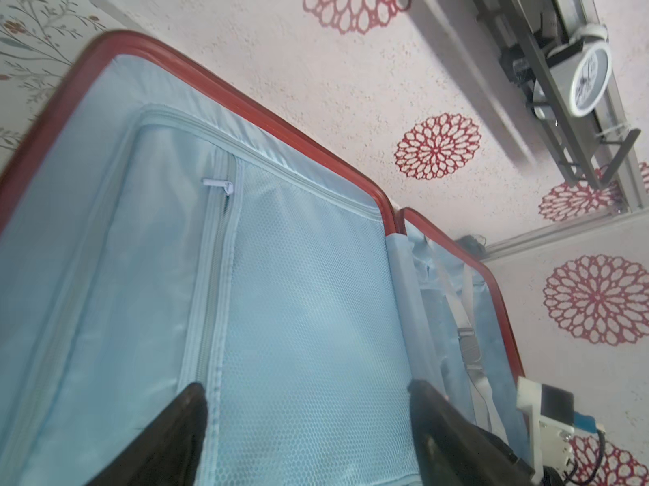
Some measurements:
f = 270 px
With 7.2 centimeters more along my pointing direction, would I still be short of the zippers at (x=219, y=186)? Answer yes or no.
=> yes
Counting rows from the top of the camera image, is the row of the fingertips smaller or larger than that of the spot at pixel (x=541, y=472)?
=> The row number is smaller for the fingertips.
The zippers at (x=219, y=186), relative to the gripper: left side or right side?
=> Looks like left.
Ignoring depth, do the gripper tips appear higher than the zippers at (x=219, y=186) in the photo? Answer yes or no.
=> No.
